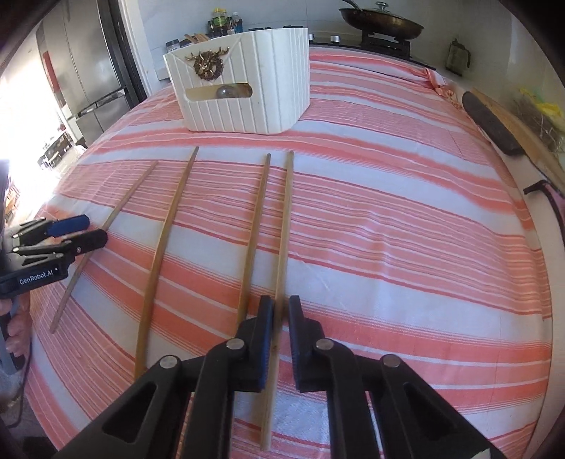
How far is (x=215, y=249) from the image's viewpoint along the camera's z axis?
15.1 centimetres

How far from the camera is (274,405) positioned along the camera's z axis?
0.311 feet

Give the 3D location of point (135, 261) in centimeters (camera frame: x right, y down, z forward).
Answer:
(-12.0, 1.4, 15.2)

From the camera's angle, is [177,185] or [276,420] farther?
[177,185]

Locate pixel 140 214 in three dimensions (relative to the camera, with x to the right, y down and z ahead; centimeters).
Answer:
(-13.6, -2.9, 18.0)

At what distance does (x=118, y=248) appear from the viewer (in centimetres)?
16.1

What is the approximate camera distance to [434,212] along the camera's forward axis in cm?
15.3

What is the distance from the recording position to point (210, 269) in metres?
0.143

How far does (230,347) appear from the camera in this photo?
0.076 meters

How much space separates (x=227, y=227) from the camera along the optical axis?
16.1 cm

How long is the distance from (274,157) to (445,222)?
0.562 feet

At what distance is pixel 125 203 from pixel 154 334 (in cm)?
15.3

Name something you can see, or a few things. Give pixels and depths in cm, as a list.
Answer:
- white slotted utensil holder (244, 81): 17.4 cm
- striped cloth (406, 219): 15.2 cm

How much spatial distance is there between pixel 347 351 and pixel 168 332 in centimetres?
11.0

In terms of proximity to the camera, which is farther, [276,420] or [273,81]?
[273,81]

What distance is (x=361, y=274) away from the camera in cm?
13.3

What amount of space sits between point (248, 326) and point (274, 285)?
1.65 inches
